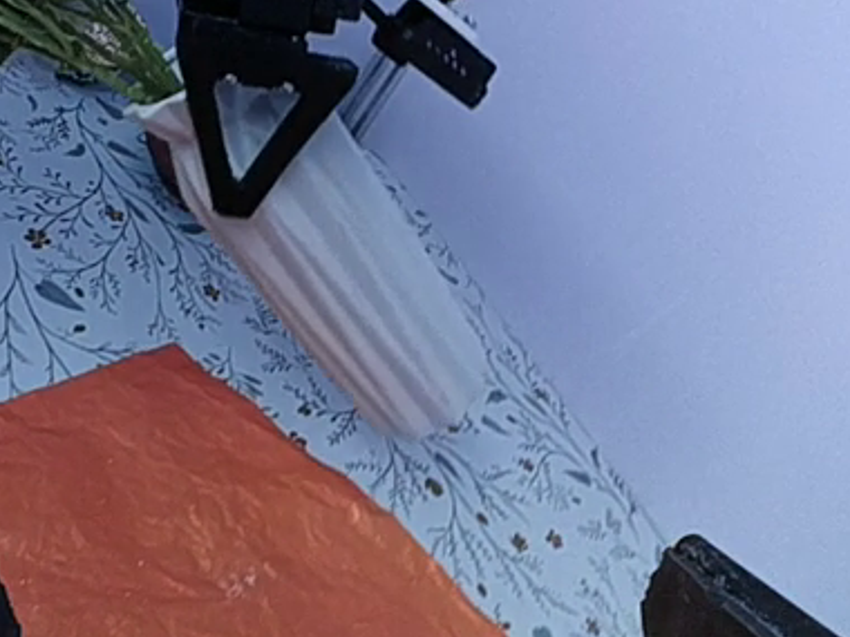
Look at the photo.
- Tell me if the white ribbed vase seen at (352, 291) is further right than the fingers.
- yes
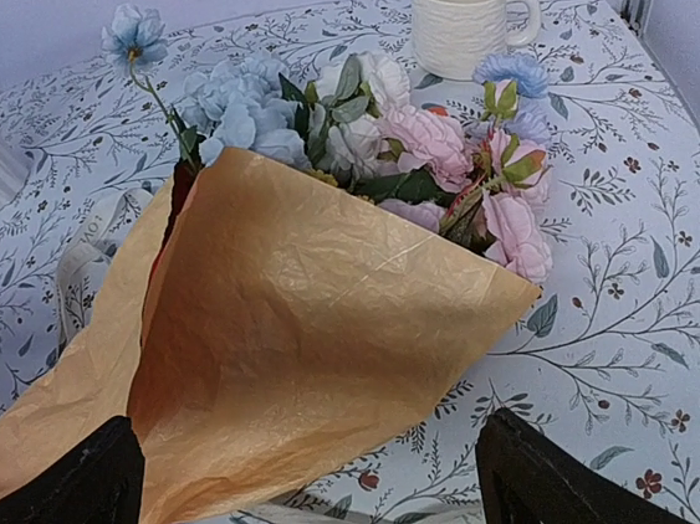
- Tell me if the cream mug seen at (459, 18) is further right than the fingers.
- yes
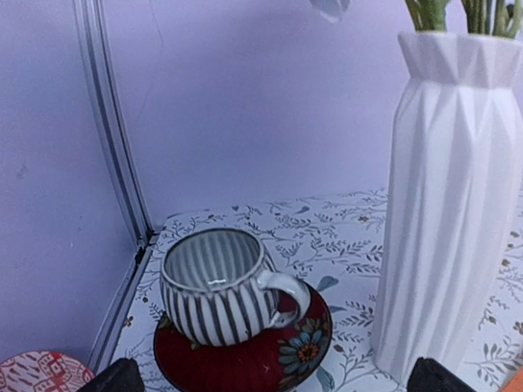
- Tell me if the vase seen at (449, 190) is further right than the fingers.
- yes
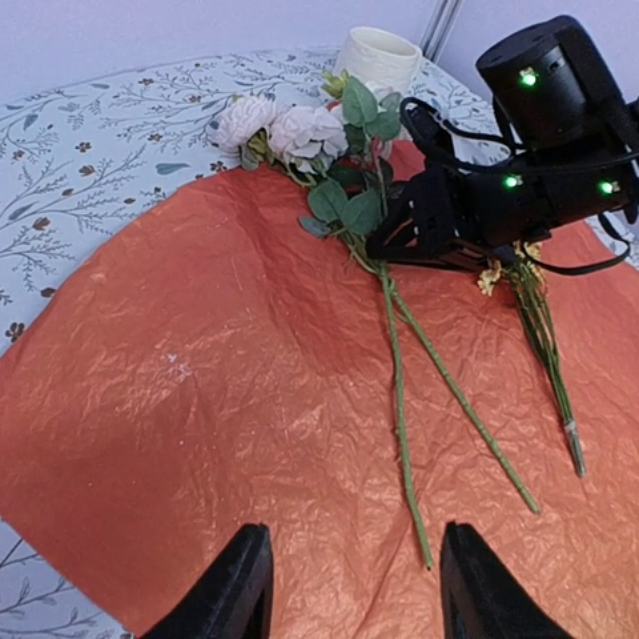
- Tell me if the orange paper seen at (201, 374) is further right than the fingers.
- no
